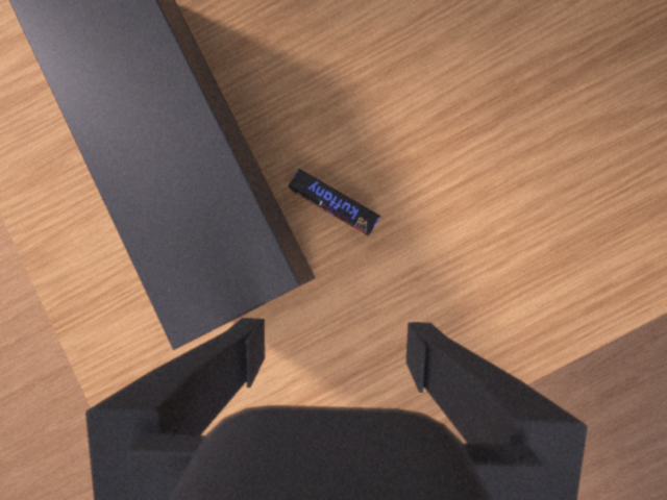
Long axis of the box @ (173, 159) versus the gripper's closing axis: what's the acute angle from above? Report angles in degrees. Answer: 62 deg.
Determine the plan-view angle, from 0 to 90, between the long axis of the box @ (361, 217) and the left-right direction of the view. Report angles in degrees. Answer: 31 deg.
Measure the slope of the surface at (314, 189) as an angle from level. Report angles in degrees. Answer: 0 deg.
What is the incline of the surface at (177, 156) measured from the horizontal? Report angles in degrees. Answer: 0 deg.
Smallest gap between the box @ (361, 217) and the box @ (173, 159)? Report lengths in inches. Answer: 0.5 inches.
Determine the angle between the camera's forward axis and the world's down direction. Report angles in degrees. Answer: 3 deg.
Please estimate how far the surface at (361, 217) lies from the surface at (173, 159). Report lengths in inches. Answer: 4.4 inches.
